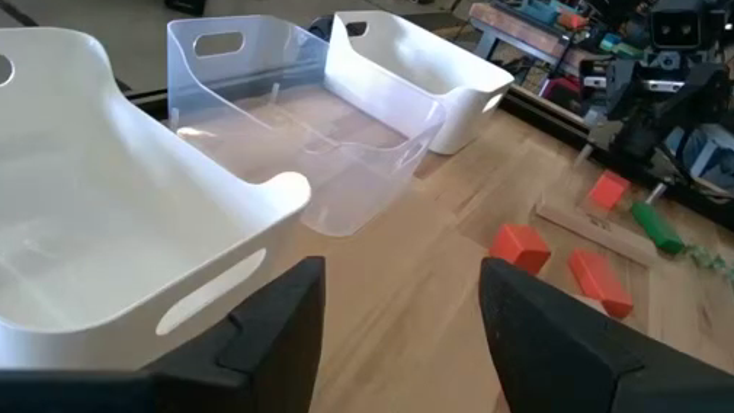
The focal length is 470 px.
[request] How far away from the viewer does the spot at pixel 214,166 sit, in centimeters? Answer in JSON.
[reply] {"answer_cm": 25.1}
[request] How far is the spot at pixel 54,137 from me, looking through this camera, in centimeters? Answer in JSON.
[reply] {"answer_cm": 28.8}
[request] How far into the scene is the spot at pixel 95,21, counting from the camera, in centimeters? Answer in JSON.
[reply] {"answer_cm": 256.3}
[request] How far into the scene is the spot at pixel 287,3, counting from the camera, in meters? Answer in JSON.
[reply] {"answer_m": 3.720}
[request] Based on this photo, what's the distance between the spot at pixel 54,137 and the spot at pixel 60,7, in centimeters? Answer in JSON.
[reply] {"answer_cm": 289.4}
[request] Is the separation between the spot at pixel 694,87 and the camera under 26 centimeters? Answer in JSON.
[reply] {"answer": false}
